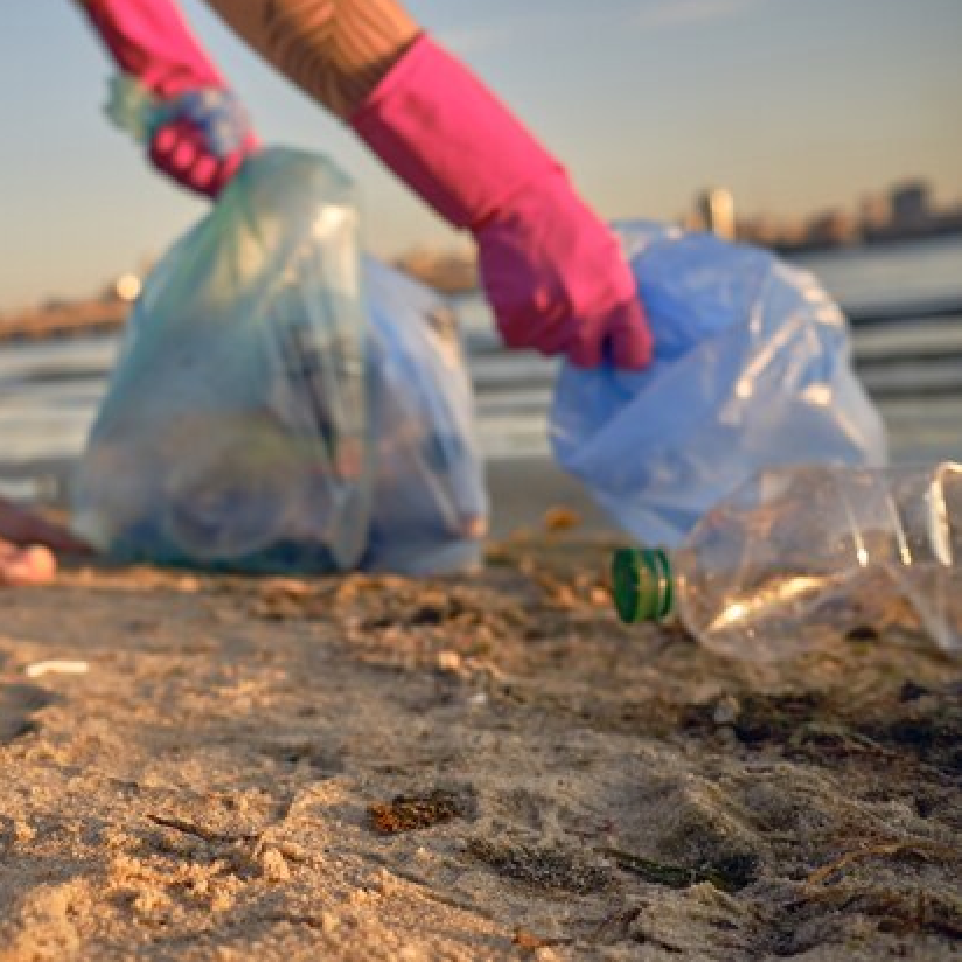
Q: Taking 1 m as the threshold, is the spot at x=776, y=556 beyond it from the camera? (yes/no)
A: Yes
Q: I'm wondering how far the pink rubber glove @ x=507, y=211 is from the spot at x=862, y=507. (Unit: metres)
A: 0.34
Q: How far does the pink rubber glove @ x=507, y=211 lie from the point of view of this shot (metres)?
A: 1.61
Q: If you stretched a string from the spot at x=227, y=416 straight to the spot at x=776, y=556, how long would it be (metres)?
A: 0.49
Q: How far does the spot at x=227, y=416 lie from the point of view of this shot (metres)?
A: 1.85
Q: What's the depth of the spot at x=862, y=507 in this frame (metres)?
A: 1.58
Q: What's the camera's distance to the spot at x=262, y=274 (metres)?
A: 1.85
